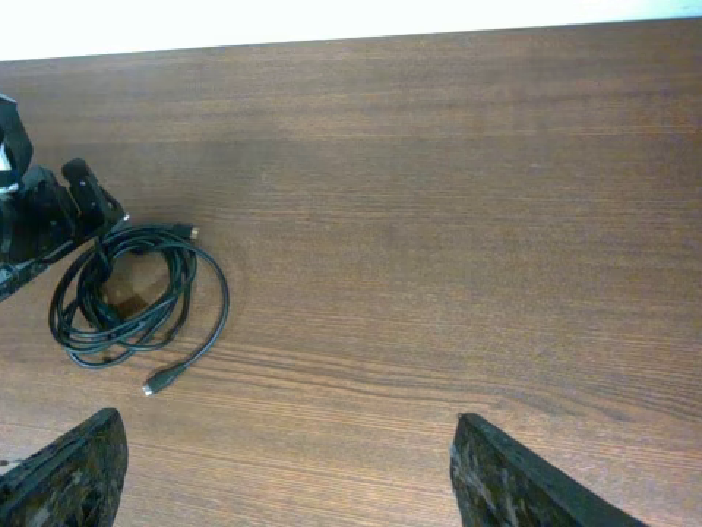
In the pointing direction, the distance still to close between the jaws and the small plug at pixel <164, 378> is 12 inches.
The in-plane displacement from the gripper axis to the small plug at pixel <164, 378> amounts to 5 inches left and 9 inches down.
